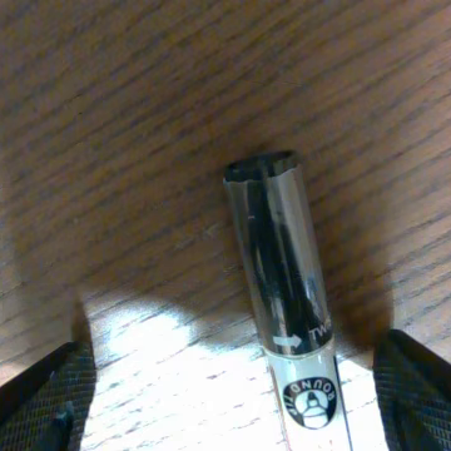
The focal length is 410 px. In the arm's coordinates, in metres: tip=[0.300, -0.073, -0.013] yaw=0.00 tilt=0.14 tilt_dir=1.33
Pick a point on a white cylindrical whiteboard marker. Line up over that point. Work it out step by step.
White cylindrical whiteboard marker: at (263, 177)
Where the gripper would land: (218, 367)
Offset right in the picture ≈ 0.007 m
Offset up in the picture ≈ 0.049 m
Picture right, in the arm's axes = (cos(yaw), sin(yaw)) = (cos(0.00), sin(0.00)) = (1.000, 0.000)
Picture up, in the arm's axes = (-sin(yaw), cos(yaw)) = (0.000, 1.000)
Move = offset right × picture right + offset up × picture up = 0.007 × (1.000, 0.000) + 0.049 × (0.000, 1.000) = (0.007, 0.049) m
New position = tip + move = (0.300, -0.073) + (0.007, 0.049) = (0.307, -0.024) m
Length of the move = √(0.007² + 0.049²) = 0.049 m
Already lined up (within 0.02 m)? 0.049 ≥ 0.02, so no
